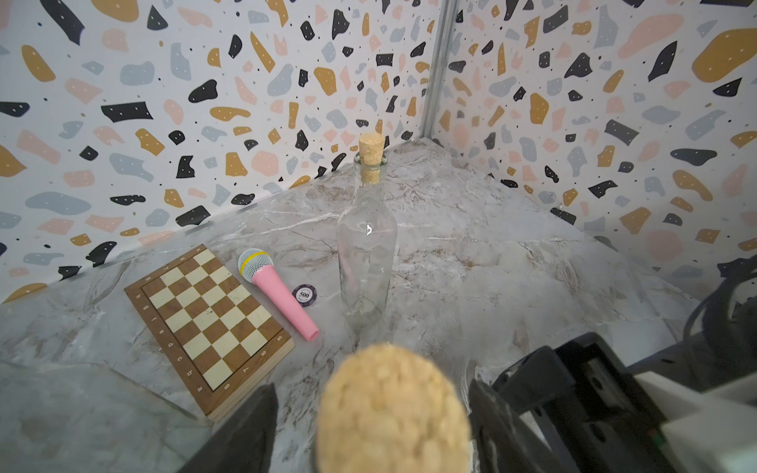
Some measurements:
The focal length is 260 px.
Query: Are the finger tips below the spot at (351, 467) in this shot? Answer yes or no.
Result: No.
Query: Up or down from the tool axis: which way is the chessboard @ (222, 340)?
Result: Go down.
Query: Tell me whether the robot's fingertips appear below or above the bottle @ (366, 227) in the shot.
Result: The robot's fingertips appear below the bottle @ (366, 227) in the shot.
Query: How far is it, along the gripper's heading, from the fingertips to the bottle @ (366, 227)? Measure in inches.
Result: That'd be 7.2 in.
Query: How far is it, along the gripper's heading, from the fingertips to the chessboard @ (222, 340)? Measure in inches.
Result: That'd be 7.8 in.
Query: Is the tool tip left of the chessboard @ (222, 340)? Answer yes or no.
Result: No.
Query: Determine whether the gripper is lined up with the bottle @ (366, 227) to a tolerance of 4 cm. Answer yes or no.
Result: Yes.
